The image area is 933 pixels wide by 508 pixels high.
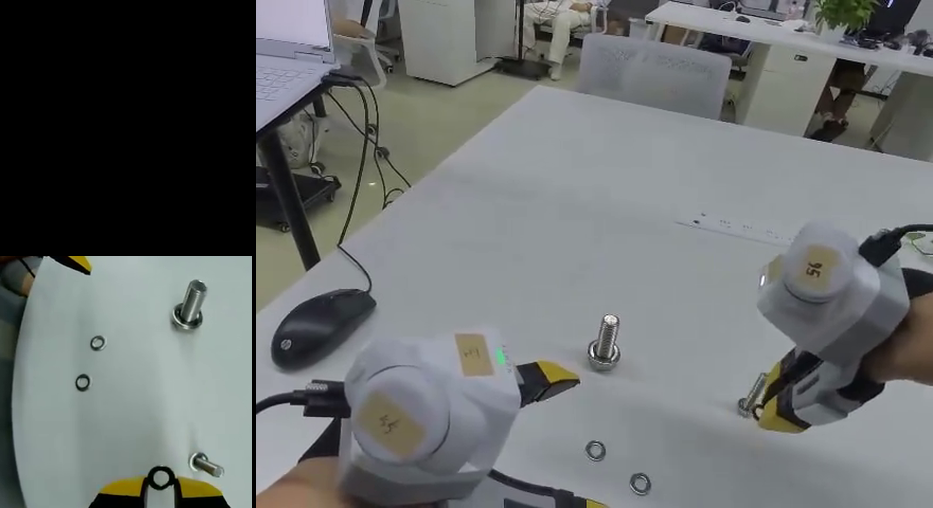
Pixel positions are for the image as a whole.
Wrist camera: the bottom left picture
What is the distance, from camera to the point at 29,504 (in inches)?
6.65

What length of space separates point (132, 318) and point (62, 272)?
169 millimetres

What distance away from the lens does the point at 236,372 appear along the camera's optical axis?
0.187 metres

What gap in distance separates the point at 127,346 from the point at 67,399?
0.089 metres

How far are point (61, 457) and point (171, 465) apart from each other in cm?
11.8

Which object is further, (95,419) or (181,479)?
(95,419)

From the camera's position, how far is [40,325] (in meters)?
0.234

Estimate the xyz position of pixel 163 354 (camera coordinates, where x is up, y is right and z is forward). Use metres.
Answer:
(0.030, 0.041, 0.201)

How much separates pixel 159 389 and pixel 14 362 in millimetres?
211

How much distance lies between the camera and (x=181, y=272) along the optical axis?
23.8cm

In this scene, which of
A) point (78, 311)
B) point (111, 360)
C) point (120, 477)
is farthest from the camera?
point (78, 311)

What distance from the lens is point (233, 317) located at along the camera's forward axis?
8.19 inches

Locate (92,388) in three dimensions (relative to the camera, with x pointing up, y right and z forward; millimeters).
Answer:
(-7, -36, 199)

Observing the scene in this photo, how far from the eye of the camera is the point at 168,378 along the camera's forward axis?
0.633ft

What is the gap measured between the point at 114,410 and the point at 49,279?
0.825 ft

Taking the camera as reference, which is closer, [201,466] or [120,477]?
[201,466]

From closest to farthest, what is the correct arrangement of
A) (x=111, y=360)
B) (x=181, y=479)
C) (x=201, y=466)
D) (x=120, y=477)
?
1. (x=181, y=479)
2. (x=201, y=466)
3. (x=120, y=477)
4. (x=111, y=360)

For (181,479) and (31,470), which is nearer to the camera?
(181,479)

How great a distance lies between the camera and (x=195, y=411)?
180mm

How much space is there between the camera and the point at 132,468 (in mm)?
171

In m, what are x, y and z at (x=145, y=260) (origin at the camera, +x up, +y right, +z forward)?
(0.196, 0.023, 0.251)

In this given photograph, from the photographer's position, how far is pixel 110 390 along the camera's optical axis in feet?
0.643

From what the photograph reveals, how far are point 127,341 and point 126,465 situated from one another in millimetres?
135
